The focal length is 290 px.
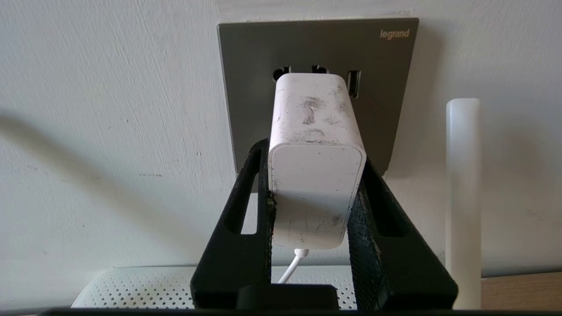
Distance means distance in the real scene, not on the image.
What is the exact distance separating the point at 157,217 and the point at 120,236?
0.032 m

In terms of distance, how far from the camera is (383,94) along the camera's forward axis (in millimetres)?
138

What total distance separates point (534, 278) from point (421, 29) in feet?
0.769

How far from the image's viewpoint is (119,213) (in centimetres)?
17.6

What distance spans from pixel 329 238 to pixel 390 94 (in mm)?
76

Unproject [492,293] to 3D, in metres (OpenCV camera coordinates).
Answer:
(0.169, 0.104, 0.227)

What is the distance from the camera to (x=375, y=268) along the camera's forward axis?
0.073 meters

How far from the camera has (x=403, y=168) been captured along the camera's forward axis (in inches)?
6.69

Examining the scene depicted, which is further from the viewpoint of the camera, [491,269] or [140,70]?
[491,269]

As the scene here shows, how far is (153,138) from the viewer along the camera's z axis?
15.1 cm

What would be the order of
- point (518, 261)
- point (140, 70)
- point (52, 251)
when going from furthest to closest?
point (518, 261), point (52, 251), point (140, 70)

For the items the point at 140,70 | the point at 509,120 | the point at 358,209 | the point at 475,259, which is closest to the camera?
the point at 358,209

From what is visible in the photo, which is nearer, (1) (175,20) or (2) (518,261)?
(1) (175,20)

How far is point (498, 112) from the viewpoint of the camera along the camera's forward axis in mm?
155

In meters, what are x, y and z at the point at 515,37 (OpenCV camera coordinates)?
(0.112, -0.060, 0.135)

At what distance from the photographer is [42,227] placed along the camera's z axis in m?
0.178

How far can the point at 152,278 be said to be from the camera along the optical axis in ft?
0.640

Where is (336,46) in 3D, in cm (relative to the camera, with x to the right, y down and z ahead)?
(2.4, -5.1, 12.4)

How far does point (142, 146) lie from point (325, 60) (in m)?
0.104

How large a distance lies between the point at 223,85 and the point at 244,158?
38 millimetres

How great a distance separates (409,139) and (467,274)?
7.4cm

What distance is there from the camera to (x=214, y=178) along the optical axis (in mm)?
166

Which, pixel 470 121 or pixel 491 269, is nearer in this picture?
pixel 470 121
